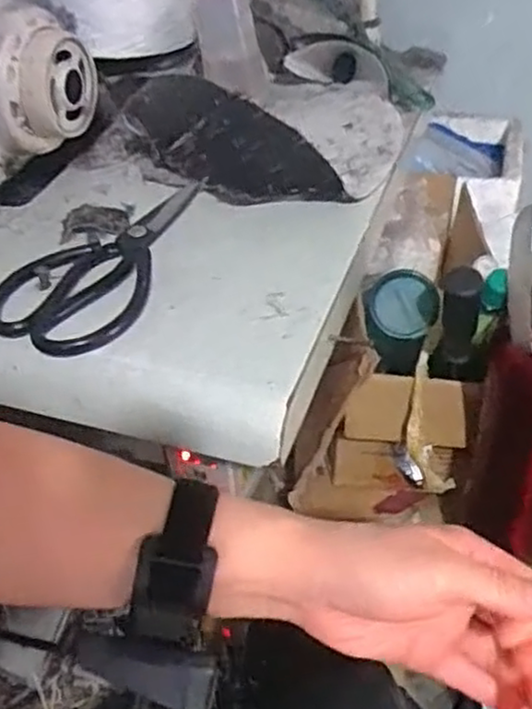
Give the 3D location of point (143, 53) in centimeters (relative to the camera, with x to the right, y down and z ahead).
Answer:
(-11.2, -27.4, 67.5)

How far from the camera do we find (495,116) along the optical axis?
93.1 centimetres

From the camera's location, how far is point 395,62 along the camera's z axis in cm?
68.9

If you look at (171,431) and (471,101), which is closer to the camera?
(171,431)

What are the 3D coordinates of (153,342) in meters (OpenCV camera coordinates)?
(-0.066, -0.007, 0.427)

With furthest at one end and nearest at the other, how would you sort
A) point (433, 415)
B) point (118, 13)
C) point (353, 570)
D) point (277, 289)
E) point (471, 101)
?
point (471, 101)
point (118, 13)
point (433, 415)
point (277, 289)
point (353, 570)

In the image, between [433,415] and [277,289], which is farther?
[433,415]

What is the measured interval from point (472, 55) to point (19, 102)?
59.3cm

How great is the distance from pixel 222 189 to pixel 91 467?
269 millimetres

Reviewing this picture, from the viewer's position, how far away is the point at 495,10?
86.8cm

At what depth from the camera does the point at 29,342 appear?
435 mm

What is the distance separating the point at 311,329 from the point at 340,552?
143 mm

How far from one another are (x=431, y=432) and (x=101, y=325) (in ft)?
0.883

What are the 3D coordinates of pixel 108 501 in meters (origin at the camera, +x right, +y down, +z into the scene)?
(-0.070, 0.066, 0.319)

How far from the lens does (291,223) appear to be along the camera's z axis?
0.518 metres

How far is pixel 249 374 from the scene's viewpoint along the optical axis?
40.5cm

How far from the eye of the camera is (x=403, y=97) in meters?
0.641

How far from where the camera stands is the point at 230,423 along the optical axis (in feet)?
1.312

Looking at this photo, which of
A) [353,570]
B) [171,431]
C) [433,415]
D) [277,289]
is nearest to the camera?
[353,570]

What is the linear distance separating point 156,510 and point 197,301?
16.4 cm

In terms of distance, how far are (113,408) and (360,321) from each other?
0.186 m

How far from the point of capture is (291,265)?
47.5cm

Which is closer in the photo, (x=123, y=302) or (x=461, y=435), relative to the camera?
(x=123, y=302)
